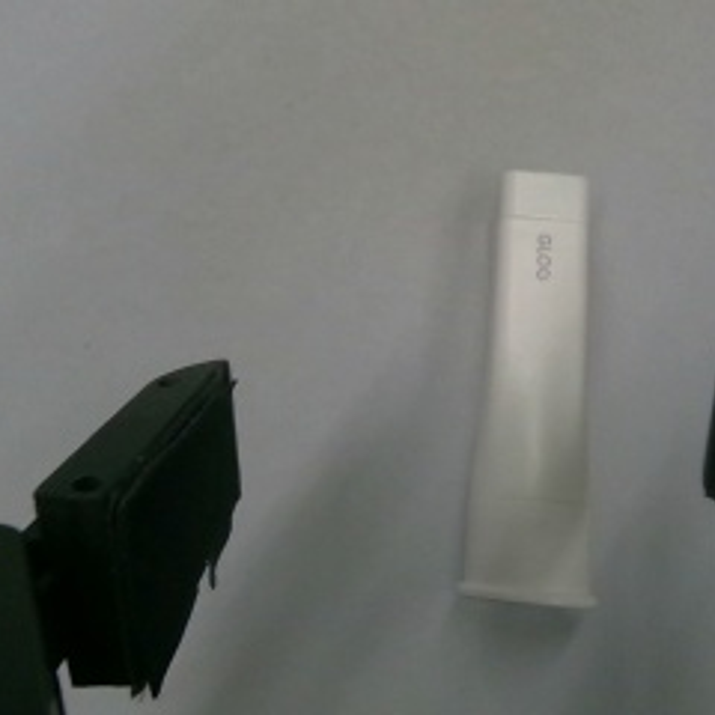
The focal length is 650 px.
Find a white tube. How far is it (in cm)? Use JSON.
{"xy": [528, 484], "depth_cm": 12.2}
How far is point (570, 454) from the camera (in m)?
0.124
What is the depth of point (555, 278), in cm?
13.5
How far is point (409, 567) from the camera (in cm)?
14.0
